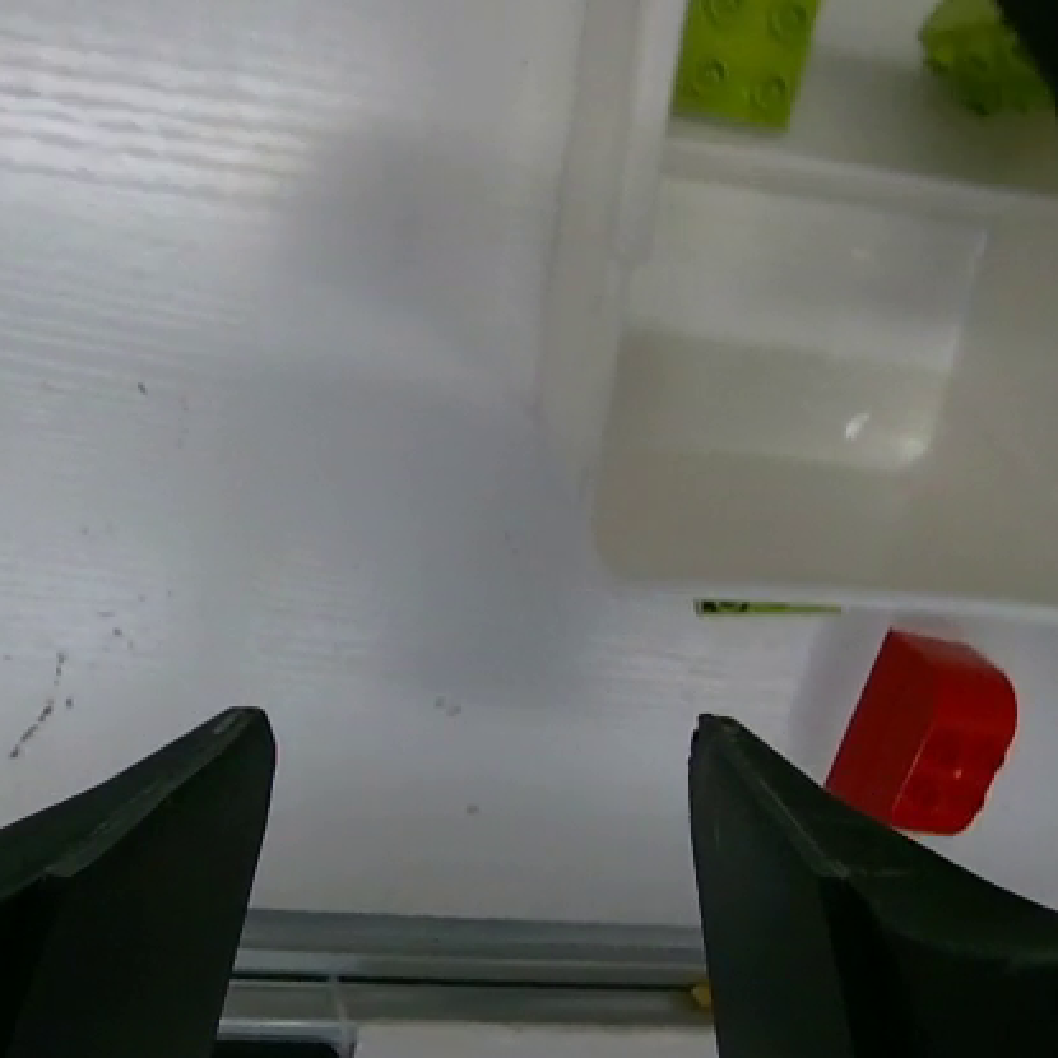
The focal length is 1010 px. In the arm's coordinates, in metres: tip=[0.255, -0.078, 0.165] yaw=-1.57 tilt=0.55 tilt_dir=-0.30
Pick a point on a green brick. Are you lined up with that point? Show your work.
Green brick: at (745, 49)
Spot straight below the gripper: (393, 491)
Gap right in the picture: about 0.086 m
Gap up in the picture: about 0.114 m
Picture right, in the arm's axes = (cos(yaw), sin(yaw)) = (cos(-1.57), sin(-1.57)) = (0.001, -1.000)
Picture up, in the arm's axes = (-sin(yaw), cos(yaw)) = (1.000, 0.001)
Move = gap right * picture right + gap up * picture up = 0.086 * (0.001, -1.000) + 0.114 * (1.000, 0.001) = (0.114, -0.086) m
New position = tip + move = (0.255, -0.078) + (0.114, -0.086) = (0.369, -0.164) m
Length of the move = sqrt(0.114^2 + (-0.086)^2) = 0.143 m
Lined up (within 0.02 m)? 0.143 >= 0.02, so no
